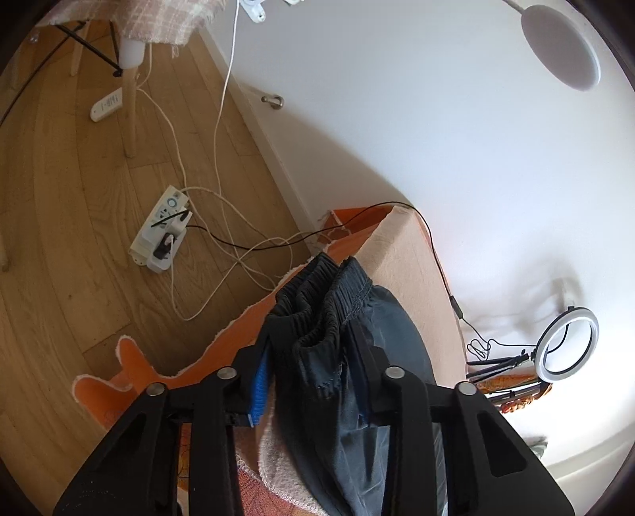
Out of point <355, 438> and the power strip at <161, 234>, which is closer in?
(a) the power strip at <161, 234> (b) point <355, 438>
b
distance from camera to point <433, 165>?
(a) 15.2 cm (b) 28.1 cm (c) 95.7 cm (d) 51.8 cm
d
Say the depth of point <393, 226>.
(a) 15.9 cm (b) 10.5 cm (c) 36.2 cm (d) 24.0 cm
c
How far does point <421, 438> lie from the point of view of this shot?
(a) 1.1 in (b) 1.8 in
b
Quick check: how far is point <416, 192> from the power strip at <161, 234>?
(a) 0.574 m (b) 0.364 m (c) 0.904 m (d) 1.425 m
a
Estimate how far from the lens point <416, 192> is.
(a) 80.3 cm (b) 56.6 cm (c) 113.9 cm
b
